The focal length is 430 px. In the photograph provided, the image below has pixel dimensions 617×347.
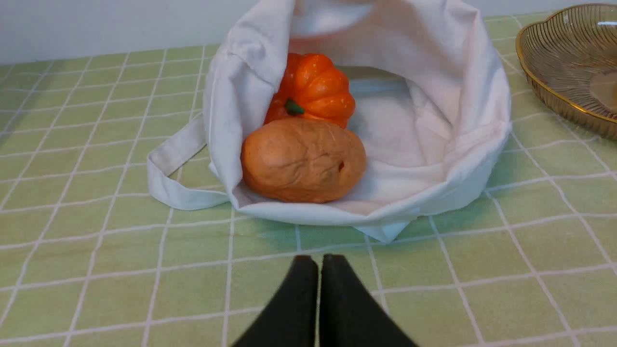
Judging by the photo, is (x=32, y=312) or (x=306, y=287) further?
(x=32, y=312)

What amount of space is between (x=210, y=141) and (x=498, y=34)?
39.9cm

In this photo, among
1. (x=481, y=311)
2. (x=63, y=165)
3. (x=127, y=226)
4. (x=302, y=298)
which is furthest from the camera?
(x=63, y=165)

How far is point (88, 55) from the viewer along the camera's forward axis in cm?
51.6

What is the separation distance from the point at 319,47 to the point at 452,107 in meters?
0.12

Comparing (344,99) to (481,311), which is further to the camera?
(344,99)

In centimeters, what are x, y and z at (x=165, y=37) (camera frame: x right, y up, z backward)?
(-17.0, 16.6, -51.3)

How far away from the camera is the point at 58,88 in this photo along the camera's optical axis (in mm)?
463

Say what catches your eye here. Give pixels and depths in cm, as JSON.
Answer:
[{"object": "plate", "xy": [569, 72], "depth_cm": 42.6}]

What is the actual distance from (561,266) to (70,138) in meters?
0.40

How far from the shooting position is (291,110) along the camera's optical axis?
0.32m

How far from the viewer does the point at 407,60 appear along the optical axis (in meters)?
0.34

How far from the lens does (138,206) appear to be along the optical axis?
322 mm

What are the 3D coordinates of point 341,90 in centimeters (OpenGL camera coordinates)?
(2.3, 6.6, -32.2)

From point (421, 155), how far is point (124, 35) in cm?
37.2

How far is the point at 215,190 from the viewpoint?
0.33 m

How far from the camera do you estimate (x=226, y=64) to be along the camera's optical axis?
27.2cm

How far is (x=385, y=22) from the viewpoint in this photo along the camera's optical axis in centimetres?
32.0
